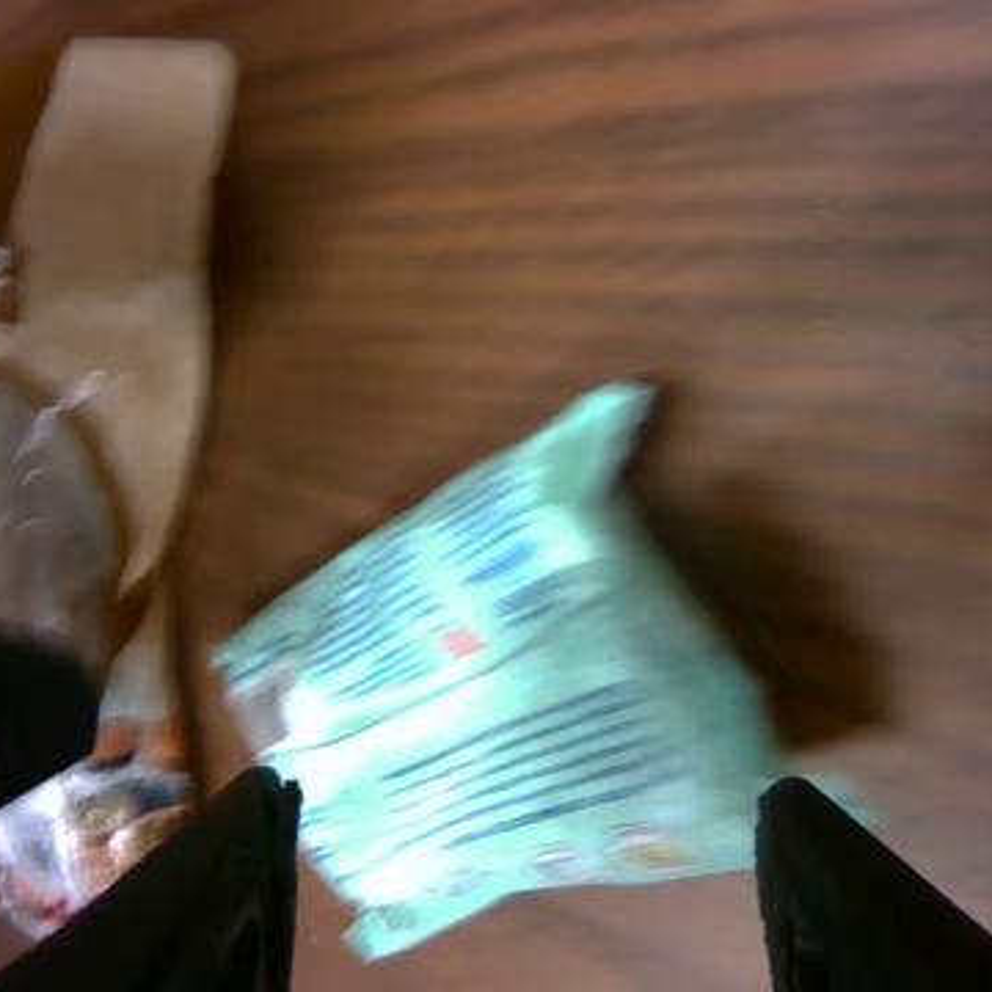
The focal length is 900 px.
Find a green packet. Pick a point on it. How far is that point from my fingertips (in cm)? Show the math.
Where the fingertips would meet: at (549, 820), depth ≈ 9.5 cm
Green packet: at (494, 693), depth ≈ 14.8 cm
Forward = object depth - fingertip depth = 14.8 - 9.5 = 5.3 cm
Right of the fingertips ≈ -0.9 cm
Down from the fingertips ≈ -0.2 cm
Total distance = √(forward² + right² + down²) = √(5.3² + (-0.9)² + (-0.2)²) = 5.4 cm
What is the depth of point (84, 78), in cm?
19.3
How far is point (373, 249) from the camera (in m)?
0.175
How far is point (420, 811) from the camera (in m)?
0.161
